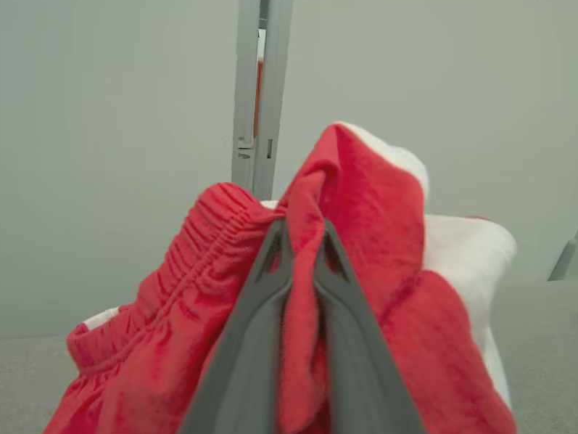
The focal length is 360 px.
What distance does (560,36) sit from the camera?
2.269 ft

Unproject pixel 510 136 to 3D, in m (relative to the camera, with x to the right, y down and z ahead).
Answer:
(0.491, -0.180, 0.768)

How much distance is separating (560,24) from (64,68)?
2.952 ft

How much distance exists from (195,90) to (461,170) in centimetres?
58.1

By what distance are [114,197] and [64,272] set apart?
169 mm

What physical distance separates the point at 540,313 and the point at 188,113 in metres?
0.584

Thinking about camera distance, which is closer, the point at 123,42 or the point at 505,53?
the point at 123,42

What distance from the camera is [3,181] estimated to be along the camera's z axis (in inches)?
20.31

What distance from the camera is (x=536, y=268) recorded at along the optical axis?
102.8cm

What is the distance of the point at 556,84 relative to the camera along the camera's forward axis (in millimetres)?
742

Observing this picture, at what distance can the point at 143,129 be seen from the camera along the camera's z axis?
1.788 feet

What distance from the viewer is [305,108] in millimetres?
607

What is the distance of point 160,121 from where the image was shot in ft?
1.793

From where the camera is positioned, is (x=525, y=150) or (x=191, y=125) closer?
(x=191, y=125)

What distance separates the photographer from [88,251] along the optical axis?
60.4cm

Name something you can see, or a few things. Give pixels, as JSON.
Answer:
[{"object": "garment", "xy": [378, 201]}]

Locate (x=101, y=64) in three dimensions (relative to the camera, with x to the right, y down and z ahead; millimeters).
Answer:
(-264, -215, 488)
